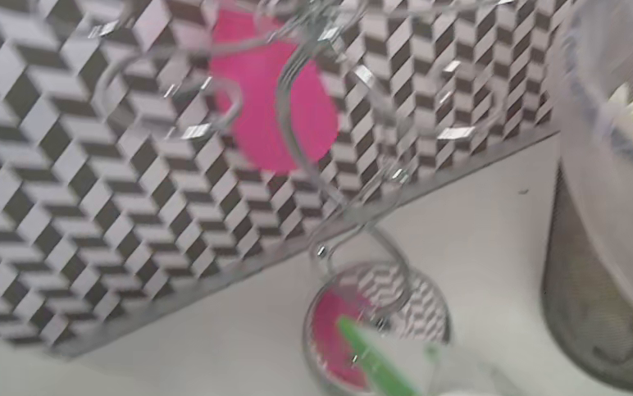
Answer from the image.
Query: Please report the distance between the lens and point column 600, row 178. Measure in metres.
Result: 0.300 m
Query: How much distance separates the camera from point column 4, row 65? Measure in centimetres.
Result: 45.0 cm
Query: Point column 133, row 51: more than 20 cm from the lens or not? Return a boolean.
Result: True
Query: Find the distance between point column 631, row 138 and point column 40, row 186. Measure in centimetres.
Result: 46.5 cm
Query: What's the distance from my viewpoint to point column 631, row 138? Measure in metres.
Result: 0.282 m
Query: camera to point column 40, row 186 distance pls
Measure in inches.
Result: 20.4 in
